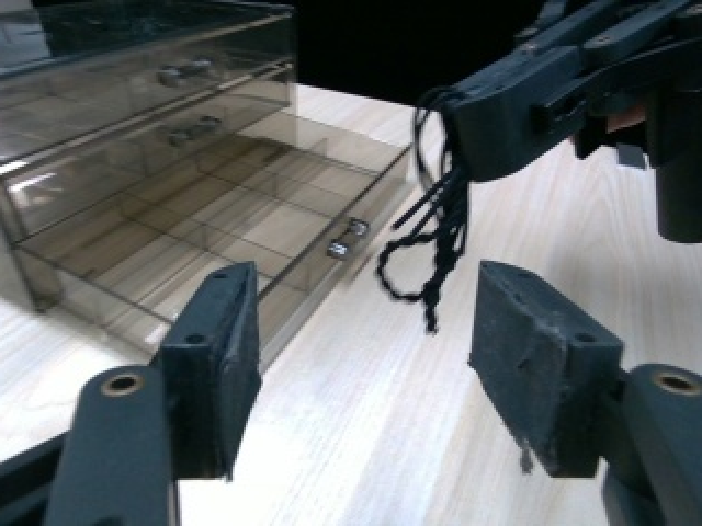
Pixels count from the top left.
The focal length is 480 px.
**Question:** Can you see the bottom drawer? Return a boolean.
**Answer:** True

